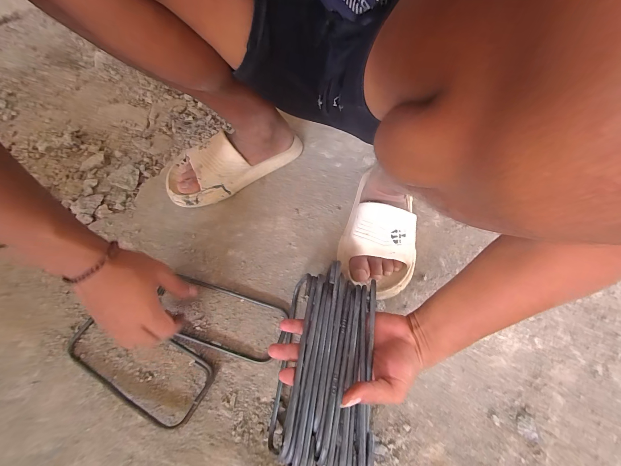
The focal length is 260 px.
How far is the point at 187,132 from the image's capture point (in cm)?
59.3

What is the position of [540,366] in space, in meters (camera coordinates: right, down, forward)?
(0.330, 0.192, 0.376)

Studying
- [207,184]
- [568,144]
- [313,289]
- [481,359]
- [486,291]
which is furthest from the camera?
[207,184]

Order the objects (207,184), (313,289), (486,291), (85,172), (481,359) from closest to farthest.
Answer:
1. (486,291)
2. (313,289)
3. (481,359)
4. (207,184)
5. (85,172)

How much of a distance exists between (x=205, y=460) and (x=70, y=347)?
23.4cm

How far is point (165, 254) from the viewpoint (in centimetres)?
43.1

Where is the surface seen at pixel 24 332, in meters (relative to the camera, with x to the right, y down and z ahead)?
(-0.386, 0.134, 0.354)

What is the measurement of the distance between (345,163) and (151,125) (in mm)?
444

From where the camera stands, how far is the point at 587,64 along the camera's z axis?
0.219ft

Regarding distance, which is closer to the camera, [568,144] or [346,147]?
[568,144]

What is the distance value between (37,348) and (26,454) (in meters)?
0.118

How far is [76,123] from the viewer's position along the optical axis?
0.583 metres

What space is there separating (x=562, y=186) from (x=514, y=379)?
417mm

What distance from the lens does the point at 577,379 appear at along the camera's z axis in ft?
1.215

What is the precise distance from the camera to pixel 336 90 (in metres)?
0.342

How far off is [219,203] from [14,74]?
65.4 cm

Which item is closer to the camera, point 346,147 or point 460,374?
point 460,374

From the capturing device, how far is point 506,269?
257 mm

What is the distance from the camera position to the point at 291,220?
0.482 meters

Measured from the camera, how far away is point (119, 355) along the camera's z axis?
35.6 centimetres

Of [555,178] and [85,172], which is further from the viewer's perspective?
[85,172]

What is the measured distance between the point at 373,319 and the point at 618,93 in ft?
0.935

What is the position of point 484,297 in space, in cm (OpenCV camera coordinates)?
(17.7, 6.6, 26.8)
